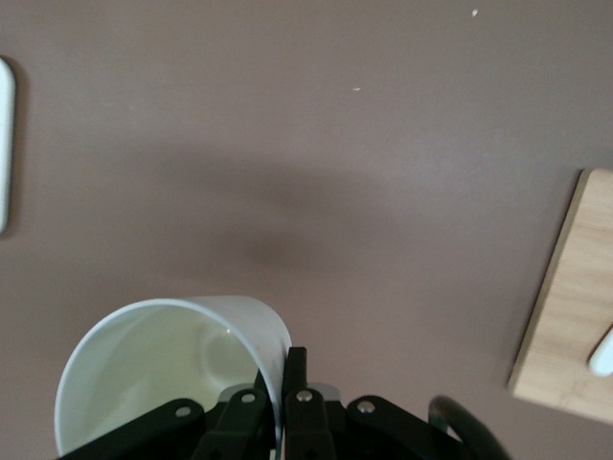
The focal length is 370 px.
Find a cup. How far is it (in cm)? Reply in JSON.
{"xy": [160, 350], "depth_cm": 18.6}
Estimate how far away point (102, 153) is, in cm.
41.6
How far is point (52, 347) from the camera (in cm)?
46.6
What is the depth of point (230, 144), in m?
0.39
